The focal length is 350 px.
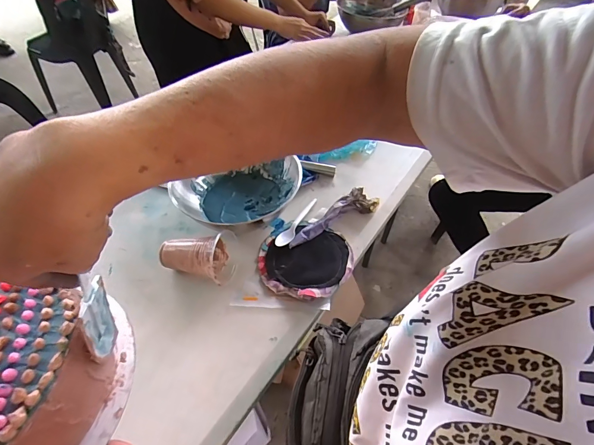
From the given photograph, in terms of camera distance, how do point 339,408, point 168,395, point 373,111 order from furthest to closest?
point 168,395
point 339,408
point 373,111

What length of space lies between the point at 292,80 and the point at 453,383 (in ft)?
0.733

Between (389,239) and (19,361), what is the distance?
1.487 meters

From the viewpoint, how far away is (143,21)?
1.155m

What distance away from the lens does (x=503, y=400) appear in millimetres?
198

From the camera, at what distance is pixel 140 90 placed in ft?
8.126

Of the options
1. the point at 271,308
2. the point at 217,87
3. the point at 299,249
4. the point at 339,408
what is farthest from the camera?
the point at 299,249

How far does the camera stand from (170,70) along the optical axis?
1300 millimetres

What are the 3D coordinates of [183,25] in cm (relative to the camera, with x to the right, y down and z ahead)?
(-37.8, -65.8, 115.8)

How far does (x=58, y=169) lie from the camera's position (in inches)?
6.21

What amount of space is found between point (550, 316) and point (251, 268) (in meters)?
0.493

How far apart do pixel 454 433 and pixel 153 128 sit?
0.816ft

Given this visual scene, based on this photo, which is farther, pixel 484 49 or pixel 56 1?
pixel 56 1

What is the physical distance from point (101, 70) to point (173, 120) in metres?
2.452

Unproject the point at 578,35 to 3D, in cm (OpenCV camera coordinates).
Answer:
(14.0, -9.3, 17.3)

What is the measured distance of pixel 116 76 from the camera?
2154 mm

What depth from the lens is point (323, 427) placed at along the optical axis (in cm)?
36.7

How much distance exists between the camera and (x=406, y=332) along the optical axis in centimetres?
27.7

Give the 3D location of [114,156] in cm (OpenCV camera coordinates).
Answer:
(-8.7, -3.1, 16.5)

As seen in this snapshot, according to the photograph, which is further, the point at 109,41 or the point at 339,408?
the point at 109,41

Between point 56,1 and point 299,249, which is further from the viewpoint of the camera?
point 56,1

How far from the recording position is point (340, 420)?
14.56 inches

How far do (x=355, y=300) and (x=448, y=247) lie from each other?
61.0cm
